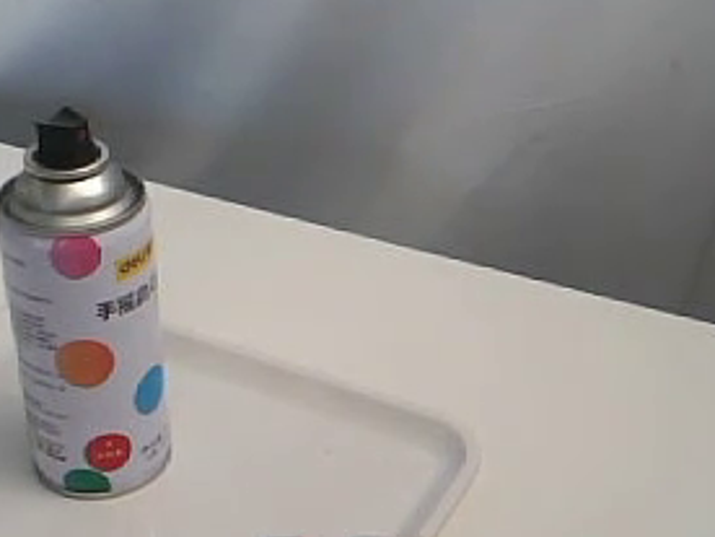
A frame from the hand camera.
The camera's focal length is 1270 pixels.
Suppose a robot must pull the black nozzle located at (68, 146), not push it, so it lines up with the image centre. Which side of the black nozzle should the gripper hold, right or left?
right
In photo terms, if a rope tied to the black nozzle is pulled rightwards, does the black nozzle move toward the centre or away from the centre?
toward the centre
